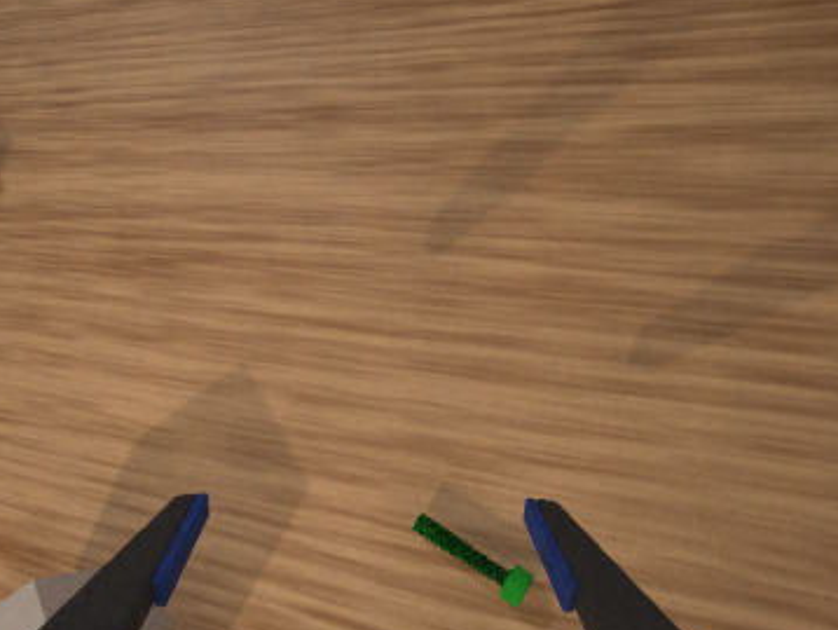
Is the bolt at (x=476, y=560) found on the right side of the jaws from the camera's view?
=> yep
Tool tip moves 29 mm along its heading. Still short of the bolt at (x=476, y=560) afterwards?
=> nope
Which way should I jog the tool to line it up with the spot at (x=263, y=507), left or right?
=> left
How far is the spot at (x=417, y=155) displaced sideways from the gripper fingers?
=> 1.7 cm to the right
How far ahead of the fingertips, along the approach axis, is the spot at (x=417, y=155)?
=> ~8.9 cm
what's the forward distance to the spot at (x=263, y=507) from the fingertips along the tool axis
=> ~4.2 cm
